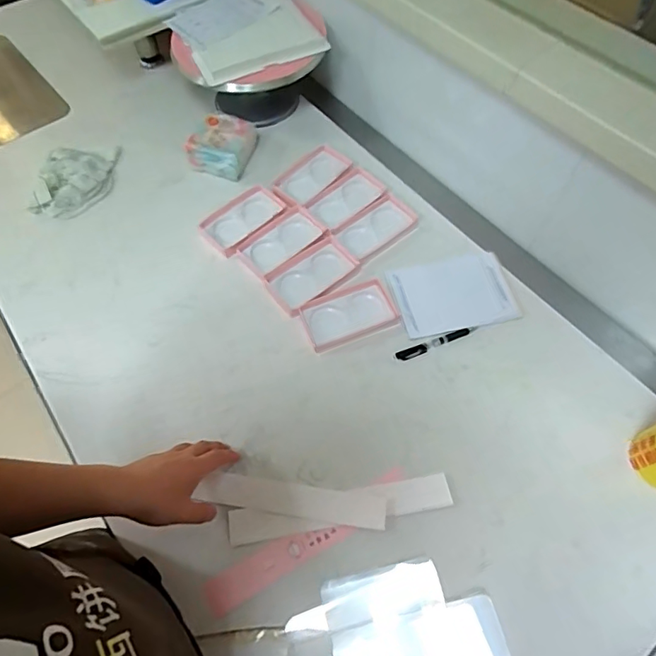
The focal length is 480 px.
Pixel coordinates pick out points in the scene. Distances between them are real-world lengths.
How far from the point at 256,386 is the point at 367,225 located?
0.351m

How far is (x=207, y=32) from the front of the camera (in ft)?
2.981

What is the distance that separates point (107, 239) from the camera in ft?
2.999

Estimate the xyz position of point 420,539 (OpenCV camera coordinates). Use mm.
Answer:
(115, 263, 611)

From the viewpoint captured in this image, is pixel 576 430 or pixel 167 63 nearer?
pixel 576 430

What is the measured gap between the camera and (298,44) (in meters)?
0.891

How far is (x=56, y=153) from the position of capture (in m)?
0.894

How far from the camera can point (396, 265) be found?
838mm

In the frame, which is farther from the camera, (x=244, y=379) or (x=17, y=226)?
(x=17, y=226)

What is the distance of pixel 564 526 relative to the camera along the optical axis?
24.92 inches

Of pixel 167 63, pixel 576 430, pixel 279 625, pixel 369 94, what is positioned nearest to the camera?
pixel 279 625

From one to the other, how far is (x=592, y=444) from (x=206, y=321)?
1.948 ft

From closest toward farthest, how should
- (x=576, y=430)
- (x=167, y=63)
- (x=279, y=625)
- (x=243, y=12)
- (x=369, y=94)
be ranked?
(x=279, y=625)
(x=576, y=430)
(x=243, y=12)
(x=369, y=94)
(x=167, y=63)

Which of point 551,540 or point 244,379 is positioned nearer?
point 551,540

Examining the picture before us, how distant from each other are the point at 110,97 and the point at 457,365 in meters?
0.914

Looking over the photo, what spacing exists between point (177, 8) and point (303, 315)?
702mm

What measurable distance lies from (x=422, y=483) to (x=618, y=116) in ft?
1.933

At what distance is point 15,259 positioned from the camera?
3.005ft

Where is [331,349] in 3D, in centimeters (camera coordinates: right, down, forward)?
(0.5, 3.3, 75.1)

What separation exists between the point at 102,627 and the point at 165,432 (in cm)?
38.1

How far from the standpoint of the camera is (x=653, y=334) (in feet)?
2.743

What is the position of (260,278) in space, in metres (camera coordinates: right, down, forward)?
(-0.113, -0.082, 0.801)

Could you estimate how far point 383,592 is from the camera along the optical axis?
0.587 metres
